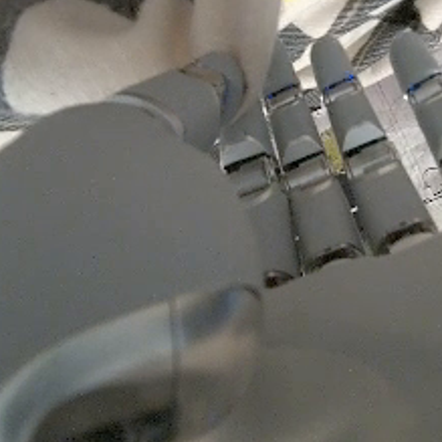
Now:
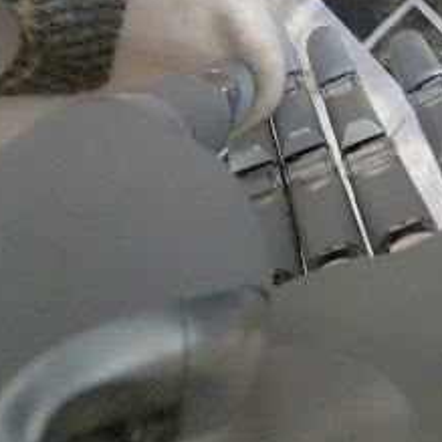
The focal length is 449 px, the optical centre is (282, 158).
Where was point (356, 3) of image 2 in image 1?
out of view
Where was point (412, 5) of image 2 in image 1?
out of view
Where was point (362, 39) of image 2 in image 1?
out of view
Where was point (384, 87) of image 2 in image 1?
out of view
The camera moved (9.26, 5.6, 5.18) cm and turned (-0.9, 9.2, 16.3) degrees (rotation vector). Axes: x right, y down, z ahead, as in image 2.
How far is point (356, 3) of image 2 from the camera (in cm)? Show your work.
Match in image 1: out of view, so can't triangulate
Estimated depth ~ 60.6 cm
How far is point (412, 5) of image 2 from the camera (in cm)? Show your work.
Match in image 1: out of view, so can't triangulate
Estimated depth ~ 58.7 cm
